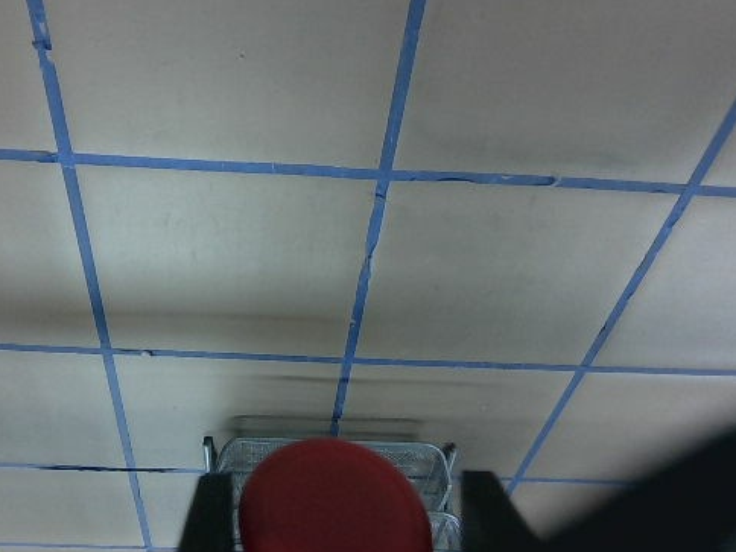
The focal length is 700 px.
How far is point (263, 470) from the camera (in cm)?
13.1
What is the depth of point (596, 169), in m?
0.53
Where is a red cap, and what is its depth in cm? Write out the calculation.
Position in the image: (335, 528)
Opposite edges: (241, 529), (429, 529)
Apparent size = 429 - 241 = 188 px
Actual size ~ 3.4 cm
Distance from the camera = focal length * actual size / apparent size = 700 * 3.4 / 188 = 12.7 cm
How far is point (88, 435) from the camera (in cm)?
80.8
